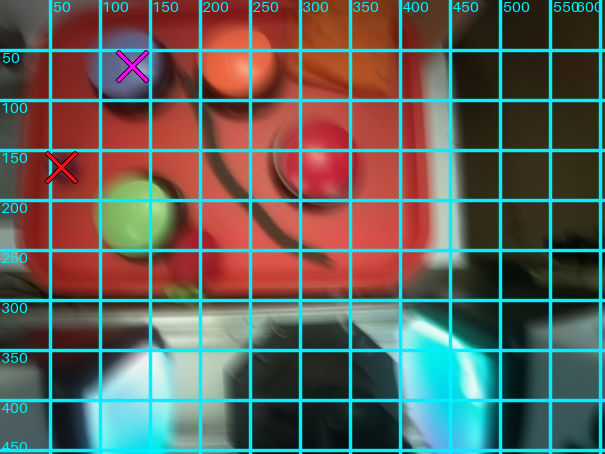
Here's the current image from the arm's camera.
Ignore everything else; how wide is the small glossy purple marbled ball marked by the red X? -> 2.6cm.
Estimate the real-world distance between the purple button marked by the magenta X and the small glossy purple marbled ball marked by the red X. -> 11.6cm.
